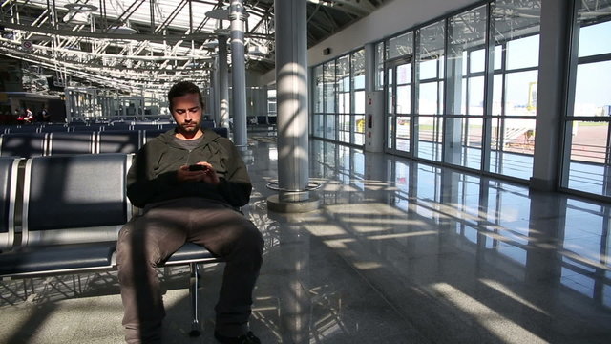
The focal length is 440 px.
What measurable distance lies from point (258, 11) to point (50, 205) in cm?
2069

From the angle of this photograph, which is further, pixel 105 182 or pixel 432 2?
pixel 432 2

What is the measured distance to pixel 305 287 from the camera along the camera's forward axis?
341 centimetres

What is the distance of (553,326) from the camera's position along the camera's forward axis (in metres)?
2.78

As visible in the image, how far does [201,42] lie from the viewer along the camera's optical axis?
104ft

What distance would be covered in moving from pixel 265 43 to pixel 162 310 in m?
25.5

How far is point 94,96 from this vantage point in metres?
22.1

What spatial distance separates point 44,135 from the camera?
18.9 ft

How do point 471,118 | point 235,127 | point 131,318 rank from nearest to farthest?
point 131,318 < point 471,118 < point 235,127

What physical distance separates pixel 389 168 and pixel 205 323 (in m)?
8.57

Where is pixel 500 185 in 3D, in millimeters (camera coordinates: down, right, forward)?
(259, 3658, 8336)

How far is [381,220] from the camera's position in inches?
221

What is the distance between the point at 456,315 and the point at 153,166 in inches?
87.1

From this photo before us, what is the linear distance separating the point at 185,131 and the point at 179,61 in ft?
125

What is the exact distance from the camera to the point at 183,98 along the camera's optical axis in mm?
2922

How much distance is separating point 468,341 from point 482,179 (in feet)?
23.5

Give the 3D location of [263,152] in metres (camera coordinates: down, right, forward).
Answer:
(-0.66, -1.42, 14.91)

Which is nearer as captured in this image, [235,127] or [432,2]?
[432,2]

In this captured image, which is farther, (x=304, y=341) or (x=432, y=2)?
(x=432, y=2)

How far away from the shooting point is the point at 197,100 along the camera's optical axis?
9.74 ft

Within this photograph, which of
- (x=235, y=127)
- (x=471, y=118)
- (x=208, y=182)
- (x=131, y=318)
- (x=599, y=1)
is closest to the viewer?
(x=131, y=318)

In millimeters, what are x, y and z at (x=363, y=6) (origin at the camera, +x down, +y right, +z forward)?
(-5399, 1882, 14500)

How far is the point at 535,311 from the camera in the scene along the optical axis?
3010 millimetres
